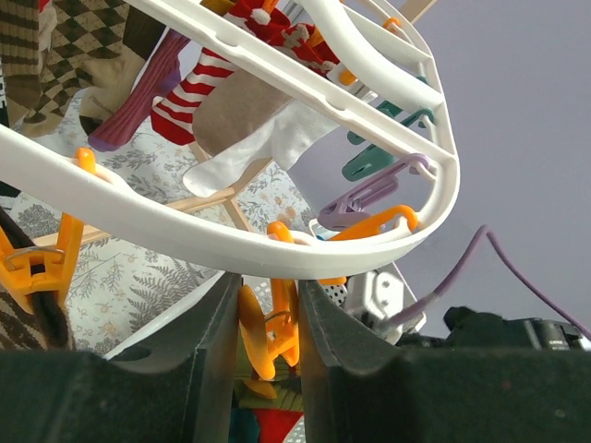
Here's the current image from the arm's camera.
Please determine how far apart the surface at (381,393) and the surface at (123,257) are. 60.6 cm
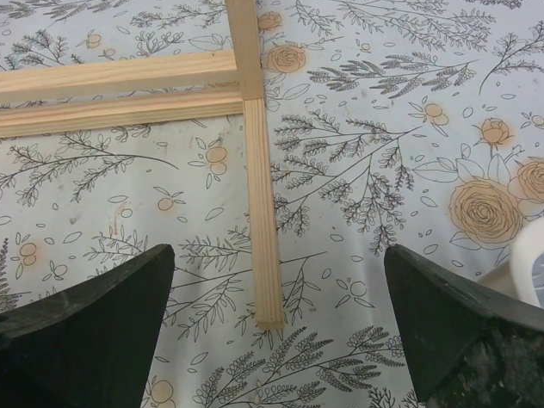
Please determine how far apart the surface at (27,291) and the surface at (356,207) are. 18.2 cm
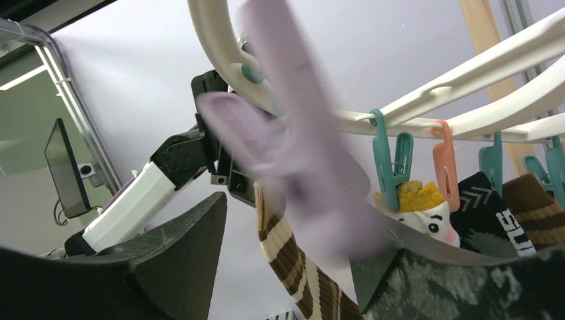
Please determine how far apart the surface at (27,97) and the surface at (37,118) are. 18.7 cm
